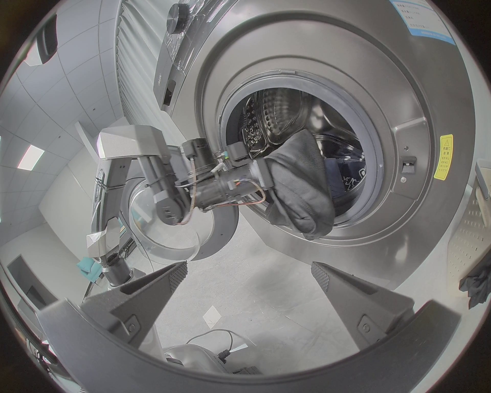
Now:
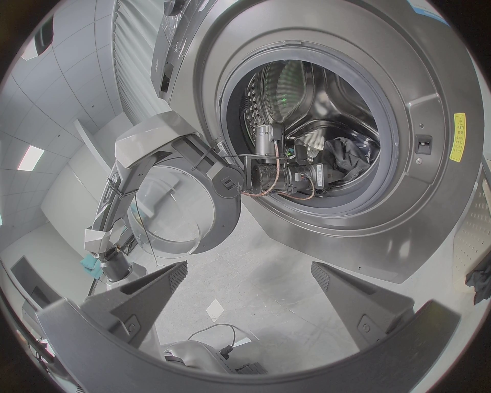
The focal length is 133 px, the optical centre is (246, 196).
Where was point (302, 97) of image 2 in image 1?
[298, 113]
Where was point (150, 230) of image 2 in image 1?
[148, 236]
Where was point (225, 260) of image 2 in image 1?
[223, 267]
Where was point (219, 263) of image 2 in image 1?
[216, 270]
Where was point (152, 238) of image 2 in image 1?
[152, 245]
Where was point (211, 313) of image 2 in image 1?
[208, 319]
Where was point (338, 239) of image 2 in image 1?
[331, 248]
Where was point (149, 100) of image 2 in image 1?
[151, 108]
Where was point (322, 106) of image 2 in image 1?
[318, 120]
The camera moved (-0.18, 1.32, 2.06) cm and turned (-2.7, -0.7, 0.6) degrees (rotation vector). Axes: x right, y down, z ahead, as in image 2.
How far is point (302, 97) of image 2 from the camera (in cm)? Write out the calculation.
In image 1: (298, 113)
Lens distortion: too large to triangulate
Estimated depth ≈ 34.3 cm
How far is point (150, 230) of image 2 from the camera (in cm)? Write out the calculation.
In image 1: (148, 236)
Lens distortion: too large to triangulate
Estimated depth ≈ 41.0 cm
